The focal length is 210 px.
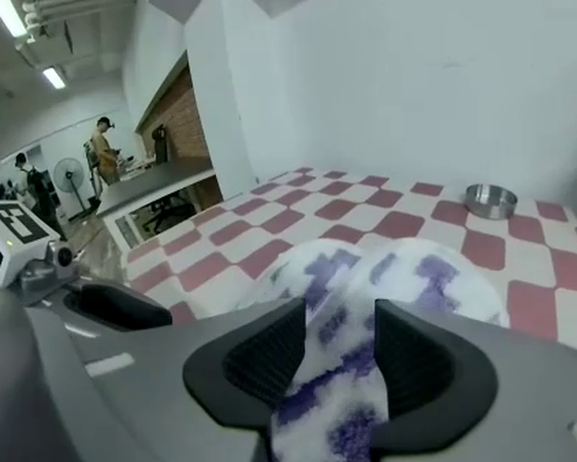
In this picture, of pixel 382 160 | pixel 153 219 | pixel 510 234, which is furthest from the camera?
pixel 153 219

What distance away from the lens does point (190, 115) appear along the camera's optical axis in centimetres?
150.1

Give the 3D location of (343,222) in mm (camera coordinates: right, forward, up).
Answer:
(101, 368, 15)

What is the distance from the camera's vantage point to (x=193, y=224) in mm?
505

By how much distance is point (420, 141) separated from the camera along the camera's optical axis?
15.95 inches

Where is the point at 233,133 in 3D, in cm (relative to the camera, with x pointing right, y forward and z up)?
(-21.2, 70.1, 34.4)

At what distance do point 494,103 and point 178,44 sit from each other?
152.6 centimetres

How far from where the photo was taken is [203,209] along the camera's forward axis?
7.922ft

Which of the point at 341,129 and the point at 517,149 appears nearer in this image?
the point at 517,149

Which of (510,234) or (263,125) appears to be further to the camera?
(263,125)

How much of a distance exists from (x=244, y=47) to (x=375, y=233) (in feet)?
2.306

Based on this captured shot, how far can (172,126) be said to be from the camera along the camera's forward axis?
6.401 feet

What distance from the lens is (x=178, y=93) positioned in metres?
1.507

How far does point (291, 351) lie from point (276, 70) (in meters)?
0.815

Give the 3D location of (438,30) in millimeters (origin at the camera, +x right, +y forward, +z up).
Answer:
(295, 233, 424)

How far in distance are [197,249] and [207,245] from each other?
0.020 meters

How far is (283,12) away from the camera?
474 mm

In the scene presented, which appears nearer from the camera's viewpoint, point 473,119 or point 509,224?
point 509,224

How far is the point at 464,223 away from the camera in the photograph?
268mm

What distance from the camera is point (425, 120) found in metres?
0.369

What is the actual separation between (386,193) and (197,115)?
1.565 metres

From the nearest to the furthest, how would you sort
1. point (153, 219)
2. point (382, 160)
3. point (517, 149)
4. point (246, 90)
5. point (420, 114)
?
point (517, 149) < point (420, 114) < point (382, 160) < point (246, 90) < point (153, 219)

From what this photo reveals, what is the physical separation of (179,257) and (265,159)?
473mm
